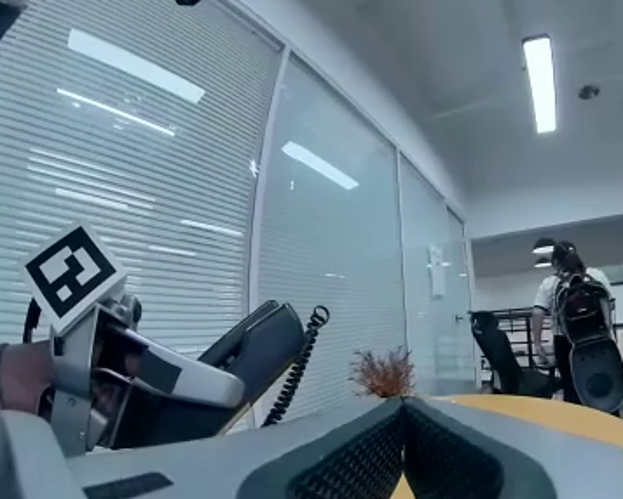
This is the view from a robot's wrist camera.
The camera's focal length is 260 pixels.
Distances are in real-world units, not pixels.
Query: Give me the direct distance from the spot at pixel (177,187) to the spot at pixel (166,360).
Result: about 0.78m
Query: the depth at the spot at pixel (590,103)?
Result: about 1.85m
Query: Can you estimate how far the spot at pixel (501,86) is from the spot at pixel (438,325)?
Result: about 2.77m
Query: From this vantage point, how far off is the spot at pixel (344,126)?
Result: about 1.48m
